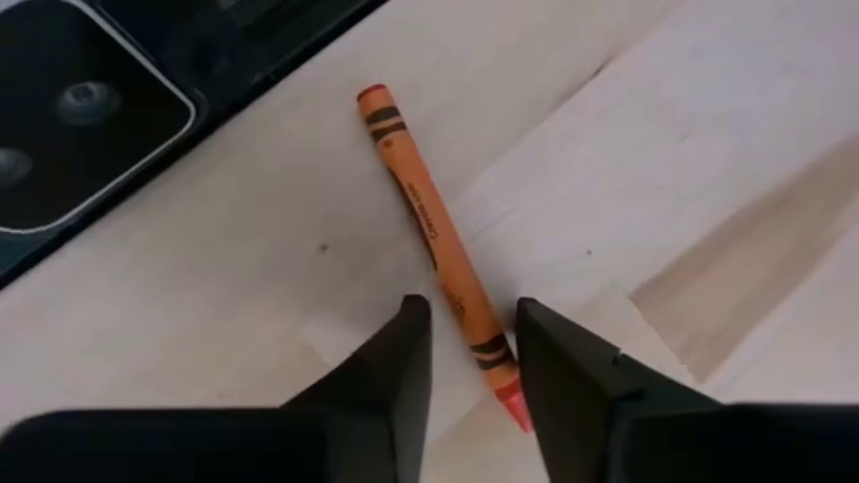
tip-to-crayon @ (463, 290) offset (centimetres; use signs: + is right and up and forward):
[-0.5, 1.0, -0.5]
